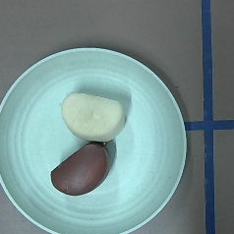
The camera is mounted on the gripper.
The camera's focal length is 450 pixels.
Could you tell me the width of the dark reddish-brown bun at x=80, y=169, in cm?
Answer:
3.9 centimetres
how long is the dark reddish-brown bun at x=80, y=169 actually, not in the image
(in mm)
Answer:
60 millimetres
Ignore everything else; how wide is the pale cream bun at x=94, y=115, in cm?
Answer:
6.4 centimetres
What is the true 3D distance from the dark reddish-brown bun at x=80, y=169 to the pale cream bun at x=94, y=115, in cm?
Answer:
5.5 centimetres
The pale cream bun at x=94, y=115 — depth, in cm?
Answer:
44.9 centimetres
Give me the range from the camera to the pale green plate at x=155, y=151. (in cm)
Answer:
49.1 centimetres
